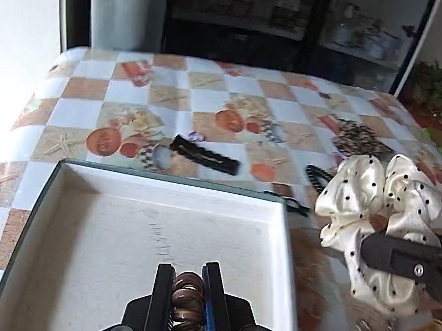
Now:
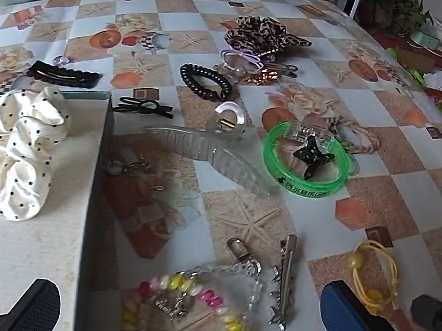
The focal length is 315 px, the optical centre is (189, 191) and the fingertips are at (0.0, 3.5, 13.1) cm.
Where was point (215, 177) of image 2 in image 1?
[345, 272]
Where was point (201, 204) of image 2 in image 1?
[338, 293]
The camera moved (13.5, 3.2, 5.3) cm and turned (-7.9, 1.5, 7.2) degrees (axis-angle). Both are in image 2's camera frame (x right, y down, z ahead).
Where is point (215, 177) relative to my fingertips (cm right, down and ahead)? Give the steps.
Same point in image 1: (345, 272)
Lens distortion: too large to triangulate
Depth ~ 24.2 cm
Right of the camera = (x - centre x) * depth / focal length = (215 - 189) * 24.2 / 315 = 2.0 cm
Down from the camera = (y - centre y) * depth / focal length = (177 - 191) * 24.2 / 315 = -1.1 cm
Offset = (right, down, depth) - fingertips = (2.0, -1.1, 24.2) - (0.0, 3.5, 13.1) = (2.0, -4.6, 11.1) cm
Is that point where the fingertips would close? no
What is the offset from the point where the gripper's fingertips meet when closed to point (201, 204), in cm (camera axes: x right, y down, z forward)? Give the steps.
Same point in image 1: (338, 293)
Lens distortion: too large to triangulate
Depth ~ 22.7 cm
Right of the camera = (x - centre x) * depth / focal length = (201 - 189) * 22.7 / 315 = 0.9 cm
Down from the camera = (y - centre y) * depth / focal length = (204 - 191) * 22.7 / 315 = 0.9 cm
Offset = (right, down, depth) - fingertips = (0.9, 0.9, 22.7) - (0.0, 3.5, 13.1) = (0.9, -2.6, 9.6) cm
Is that point where the fingertips would close? no
